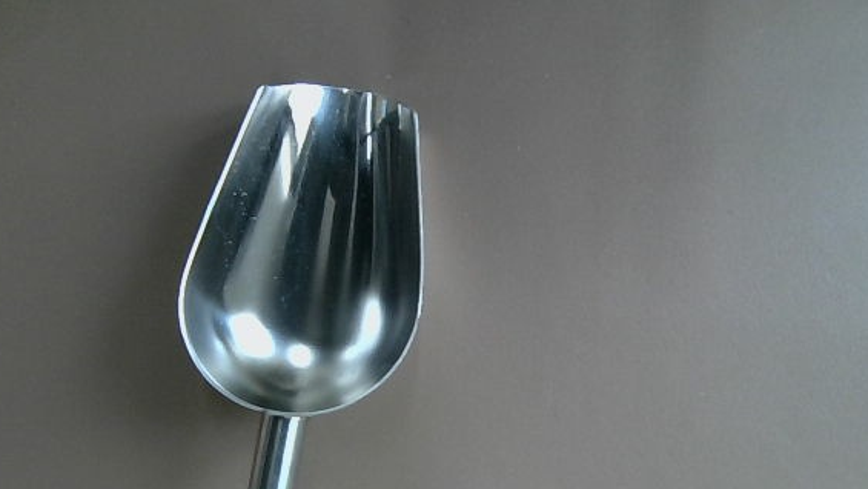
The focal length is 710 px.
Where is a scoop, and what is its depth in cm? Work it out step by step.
Position in the image: (301, 282)
Edges: (181, 326), (363, 394)
Apparent span = √((363 − 181)² + (394 − 326)²) = 194 px
True span ≈ 8.0 cm
Depth = focal length × true span ÷ apparent span = 710 × 8.0 ÷ 194 = 29.3 cm
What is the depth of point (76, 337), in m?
0.33
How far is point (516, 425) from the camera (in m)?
0.32
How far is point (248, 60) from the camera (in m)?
0.32
